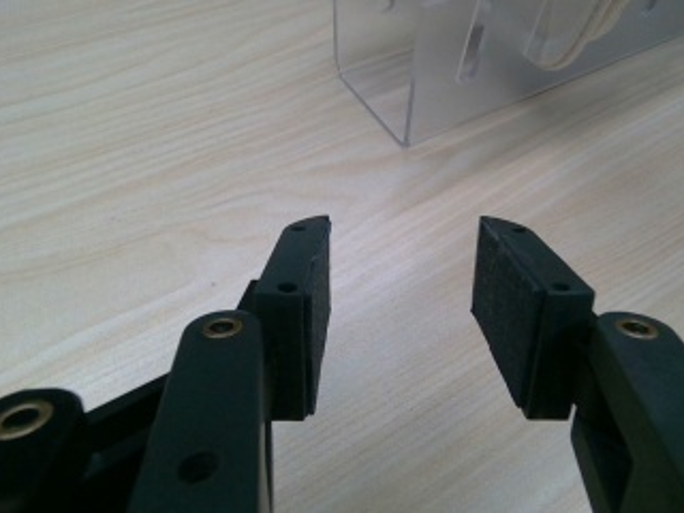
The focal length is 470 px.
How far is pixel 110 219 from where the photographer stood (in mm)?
193

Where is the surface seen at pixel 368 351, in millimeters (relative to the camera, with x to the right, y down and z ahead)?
(9, 33, 159)

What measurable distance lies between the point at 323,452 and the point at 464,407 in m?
0.047

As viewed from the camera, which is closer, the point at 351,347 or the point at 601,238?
the point at 351,347

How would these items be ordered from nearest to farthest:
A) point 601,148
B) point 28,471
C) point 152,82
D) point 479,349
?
point 28,471 → point 479,349 → point 601,148 → point 152,82

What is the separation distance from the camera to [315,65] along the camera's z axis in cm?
24.9

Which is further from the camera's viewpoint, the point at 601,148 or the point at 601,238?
the point at 601,148

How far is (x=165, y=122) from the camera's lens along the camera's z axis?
0.224m

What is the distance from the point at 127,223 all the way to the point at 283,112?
0.291 ft

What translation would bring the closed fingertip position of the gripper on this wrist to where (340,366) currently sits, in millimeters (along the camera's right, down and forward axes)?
(-12, 42, 50)

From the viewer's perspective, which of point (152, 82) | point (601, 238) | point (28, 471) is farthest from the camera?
point (152, 82)

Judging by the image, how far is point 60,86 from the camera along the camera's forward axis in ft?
0.786

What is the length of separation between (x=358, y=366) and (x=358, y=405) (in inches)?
0.51

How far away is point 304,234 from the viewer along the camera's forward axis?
106mm

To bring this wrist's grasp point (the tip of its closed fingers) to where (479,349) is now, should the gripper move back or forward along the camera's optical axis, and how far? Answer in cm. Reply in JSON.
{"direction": "forward", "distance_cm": 5.2}

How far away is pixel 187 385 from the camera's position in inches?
2.53

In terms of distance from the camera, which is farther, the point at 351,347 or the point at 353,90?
the point at 353,90

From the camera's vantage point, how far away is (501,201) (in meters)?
0.195

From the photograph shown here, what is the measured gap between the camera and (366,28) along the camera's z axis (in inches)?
9.08

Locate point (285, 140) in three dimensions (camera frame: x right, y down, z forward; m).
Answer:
(-0.026, -0.054, 0.217)

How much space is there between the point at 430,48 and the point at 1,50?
0.231 meters

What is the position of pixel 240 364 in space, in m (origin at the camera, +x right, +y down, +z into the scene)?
(-0.014, 0.016, 0.068)

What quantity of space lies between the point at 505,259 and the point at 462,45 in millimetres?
122

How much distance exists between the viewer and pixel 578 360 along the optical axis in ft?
0.252

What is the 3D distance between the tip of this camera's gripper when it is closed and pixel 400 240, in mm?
79

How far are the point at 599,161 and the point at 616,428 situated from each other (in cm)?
17.6

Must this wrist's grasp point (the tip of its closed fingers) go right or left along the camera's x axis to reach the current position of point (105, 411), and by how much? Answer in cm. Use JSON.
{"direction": "left", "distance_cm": 4.7}
